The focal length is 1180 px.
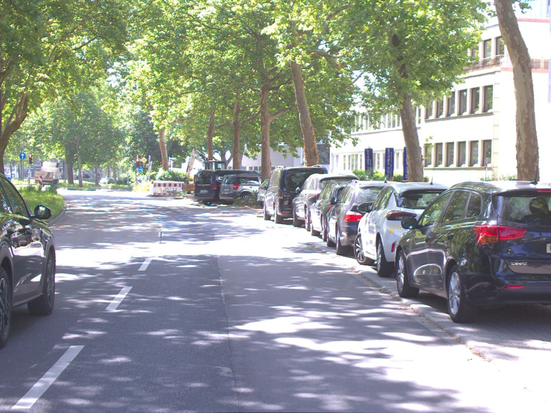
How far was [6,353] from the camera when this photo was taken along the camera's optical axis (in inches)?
393

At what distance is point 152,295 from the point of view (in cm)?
1516

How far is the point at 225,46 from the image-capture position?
209ft

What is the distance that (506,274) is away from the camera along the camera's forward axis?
37.9ft

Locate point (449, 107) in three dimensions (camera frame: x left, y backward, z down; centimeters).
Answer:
(-1013, -6874, -575)

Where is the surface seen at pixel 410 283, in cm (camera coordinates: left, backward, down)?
(-170, -1485, 96)

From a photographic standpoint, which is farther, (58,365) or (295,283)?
(295,283)

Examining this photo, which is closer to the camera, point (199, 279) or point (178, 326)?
point (178, 326)

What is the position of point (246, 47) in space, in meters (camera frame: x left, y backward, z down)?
(1.56, -62.22, -8.33)

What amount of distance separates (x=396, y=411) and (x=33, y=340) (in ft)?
14.5

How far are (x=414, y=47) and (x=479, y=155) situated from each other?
104 feet

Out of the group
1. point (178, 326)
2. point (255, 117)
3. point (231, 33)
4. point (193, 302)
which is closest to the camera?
point (178, 326)

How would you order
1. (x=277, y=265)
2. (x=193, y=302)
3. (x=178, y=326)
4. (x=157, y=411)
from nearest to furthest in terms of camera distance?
(x=157, y=411) → (x=178, y=326) → (x=193, y=302) → (x=277, y=265)

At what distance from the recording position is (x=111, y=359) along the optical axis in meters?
9.67

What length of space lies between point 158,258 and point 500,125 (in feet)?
137

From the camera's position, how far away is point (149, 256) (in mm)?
23356

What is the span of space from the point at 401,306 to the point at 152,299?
10.4ft

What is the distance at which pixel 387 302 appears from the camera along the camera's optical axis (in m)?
14.3

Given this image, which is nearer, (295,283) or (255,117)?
(295,283)

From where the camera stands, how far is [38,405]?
7.65m

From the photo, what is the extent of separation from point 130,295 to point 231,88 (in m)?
48.0

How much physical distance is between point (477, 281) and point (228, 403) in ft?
14.7

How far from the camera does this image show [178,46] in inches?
2339
